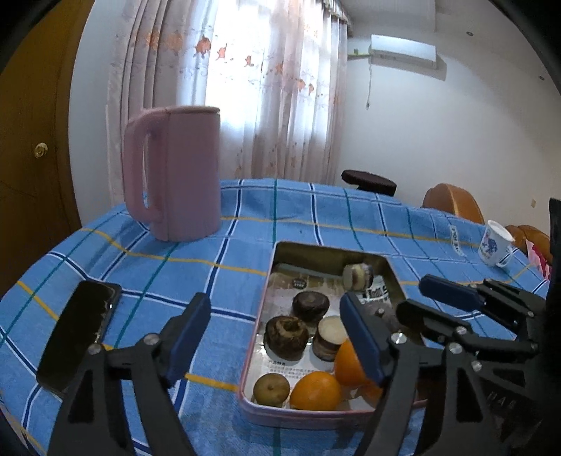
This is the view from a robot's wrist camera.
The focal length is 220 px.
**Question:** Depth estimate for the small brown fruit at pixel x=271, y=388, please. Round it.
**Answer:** ~0.12 m

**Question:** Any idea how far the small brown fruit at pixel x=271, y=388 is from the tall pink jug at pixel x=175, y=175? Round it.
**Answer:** ~0.29 m

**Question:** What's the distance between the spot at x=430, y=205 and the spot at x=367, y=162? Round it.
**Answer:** ~1.00 m

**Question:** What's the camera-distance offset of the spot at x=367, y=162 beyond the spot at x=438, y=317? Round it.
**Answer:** ~2.21 m

